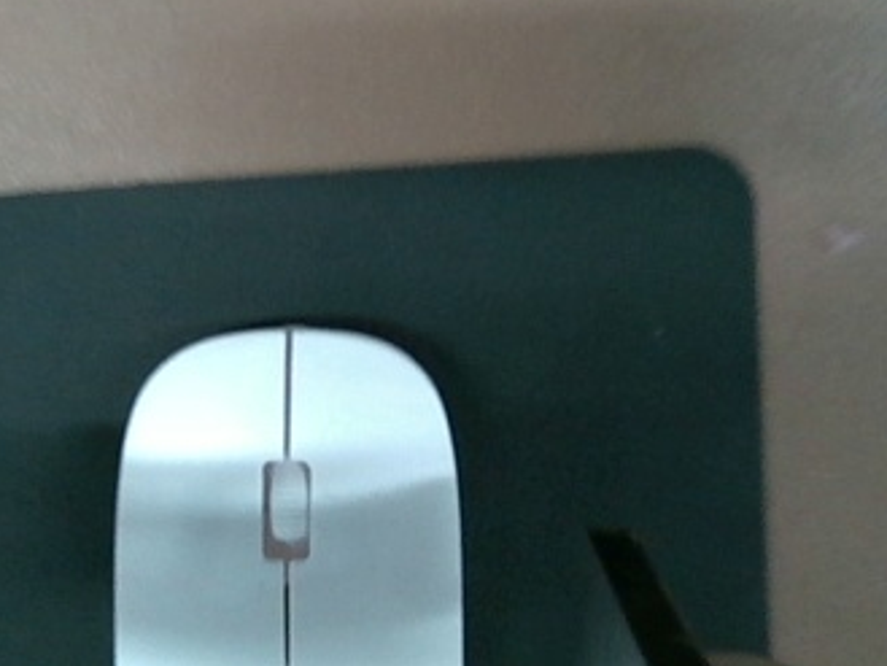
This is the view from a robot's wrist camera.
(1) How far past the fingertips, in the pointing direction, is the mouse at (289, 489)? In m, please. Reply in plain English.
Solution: Only counting the approach direction, the mouse at (289, 489) is forward of the fingertip plane by 0.011m.
